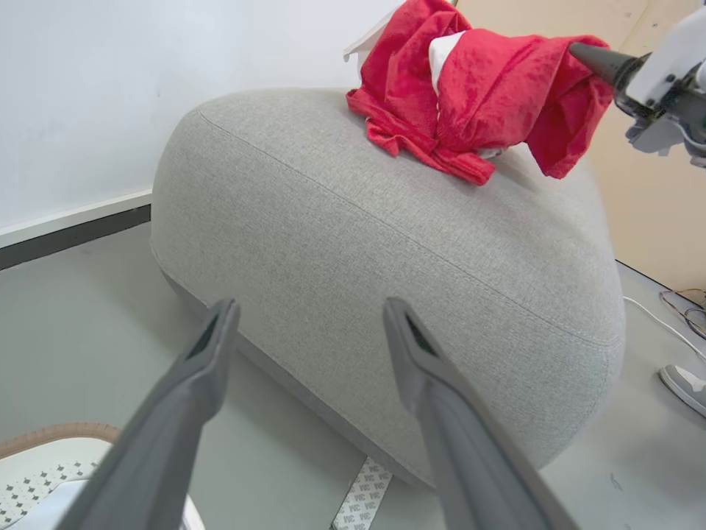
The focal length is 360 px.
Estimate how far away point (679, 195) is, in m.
1.161
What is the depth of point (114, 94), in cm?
55.2
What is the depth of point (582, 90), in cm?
33.8
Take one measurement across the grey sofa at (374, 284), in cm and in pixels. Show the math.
Actual size ≈ 52.5 cm
Edges: (152, 220), (622, 357)
Apparent size = √((622 - 152)² + (357 - 220)²) = 490 px
